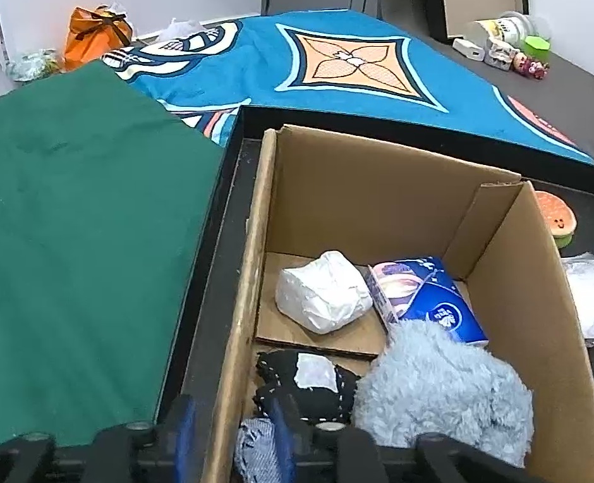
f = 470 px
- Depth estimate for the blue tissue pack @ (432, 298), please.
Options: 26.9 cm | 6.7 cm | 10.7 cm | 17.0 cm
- 26.9 cm
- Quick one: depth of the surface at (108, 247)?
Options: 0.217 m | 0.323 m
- 0.323 m
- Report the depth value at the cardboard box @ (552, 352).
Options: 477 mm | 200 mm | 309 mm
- 200 mm
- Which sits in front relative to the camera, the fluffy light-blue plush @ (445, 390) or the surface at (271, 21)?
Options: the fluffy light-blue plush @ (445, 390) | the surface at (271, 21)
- the fluffy light-blue plush @ (445, 390)
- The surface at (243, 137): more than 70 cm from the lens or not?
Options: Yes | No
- No
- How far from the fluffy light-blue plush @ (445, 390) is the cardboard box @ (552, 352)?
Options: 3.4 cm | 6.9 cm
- 6.9 cm
